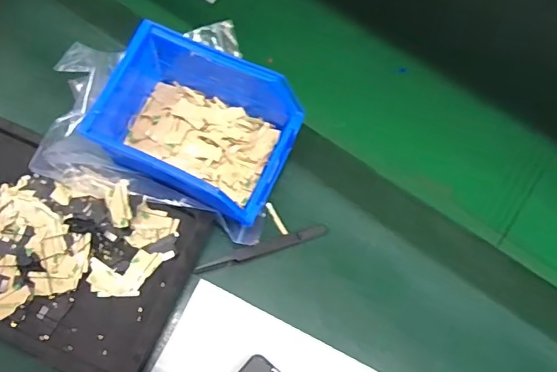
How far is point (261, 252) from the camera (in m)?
0.382
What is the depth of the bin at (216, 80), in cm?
38.4
